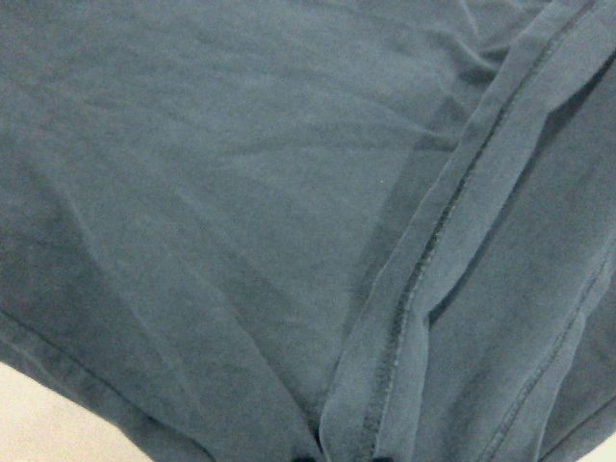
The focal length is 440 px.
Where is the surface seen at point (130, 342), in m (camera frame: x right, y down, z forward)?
(-0.064, 0.040, 0.158)

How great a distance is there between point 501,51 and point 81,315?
0.215 meters

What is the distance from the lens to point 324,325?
173mm

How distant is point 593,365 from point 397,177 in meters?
0.117

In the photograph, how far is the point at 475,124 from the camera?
196mm

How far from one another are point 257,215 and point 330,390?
2.84 inches

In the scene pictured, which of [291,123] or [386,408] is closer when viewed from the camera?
[386,408]

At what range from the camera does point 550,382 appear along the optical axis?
0.187 m

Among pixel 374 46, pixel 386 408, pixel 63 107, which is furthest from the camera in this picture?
pixel 374 46

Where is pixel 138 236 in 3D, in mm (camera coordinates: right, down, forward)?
(-63, 2, 165)

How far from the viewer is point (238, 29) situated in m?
0.193

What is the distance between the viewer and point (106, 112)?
0.576 ft

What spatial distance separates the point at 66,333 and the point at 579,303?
0.207 metres

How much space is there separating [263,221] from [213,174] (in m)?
0.027

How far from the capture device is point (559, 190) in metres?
0.204

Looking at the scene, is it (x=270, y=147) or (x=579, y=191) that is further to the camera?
(x=579, y=191)

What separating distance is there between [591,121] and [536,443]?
14.9 cm

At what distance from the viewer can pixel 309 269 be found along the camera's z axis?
0.177m

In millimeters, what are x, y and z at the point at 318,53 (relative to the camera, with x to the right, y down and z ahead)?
(4, -78, 197)

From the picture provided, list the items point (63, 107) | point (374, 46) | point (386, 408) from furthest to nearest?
point (374, 46)
point (63, 107)
point (386, 408)

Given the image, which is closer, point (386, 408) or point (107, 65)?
point (386, 408)

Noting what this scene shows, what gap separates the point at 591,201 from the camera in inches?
8.07

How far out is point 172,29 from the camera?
188 millimetres
